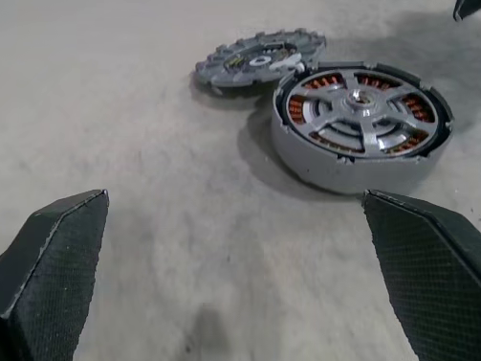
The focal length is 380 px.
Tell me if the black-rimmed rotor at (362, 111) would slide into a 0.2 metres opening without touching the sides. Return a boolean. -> True
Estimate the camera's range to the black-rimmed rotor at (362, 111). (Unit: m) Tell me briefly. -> The camera is separated from the black-rimmed rotor at (362, 111) by 0.207 metres.
